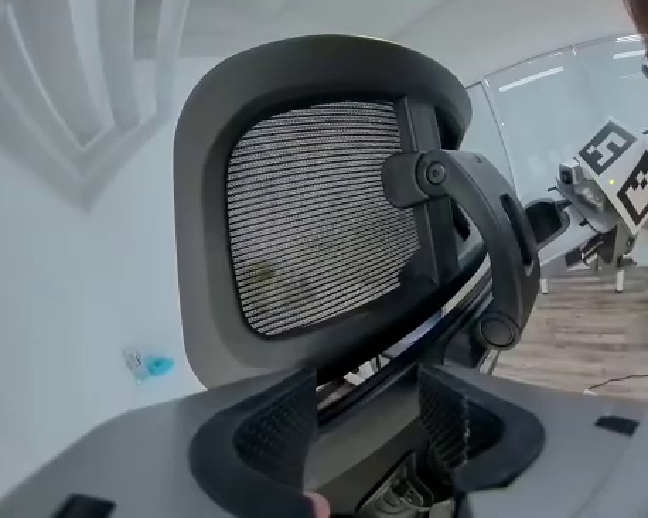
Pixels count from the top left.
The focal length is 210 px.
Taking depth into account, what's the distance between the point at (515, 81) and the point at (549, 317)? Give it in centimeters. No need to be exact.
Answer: Approximately 237 centimetres.
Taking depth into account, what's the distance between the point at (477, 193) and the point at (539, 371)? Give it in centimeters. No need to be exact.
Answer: Approximately 170 centimetres.
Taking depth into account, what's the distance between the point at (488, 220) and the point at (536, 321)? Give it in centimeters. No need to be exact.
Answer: Approximately 197 centimetres.
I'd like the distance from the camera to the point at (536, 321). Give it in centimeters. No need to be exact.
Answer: Approximately 114 centimetres.
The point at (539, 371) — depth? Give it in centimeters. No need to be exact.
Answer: Approximately 86 centimetres.
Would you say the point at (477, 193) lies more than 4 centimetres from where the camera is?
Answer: Yes.
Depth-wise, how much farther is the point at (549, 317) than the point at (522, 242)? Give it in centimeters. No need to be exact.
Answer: Approximately 101 centimetres.
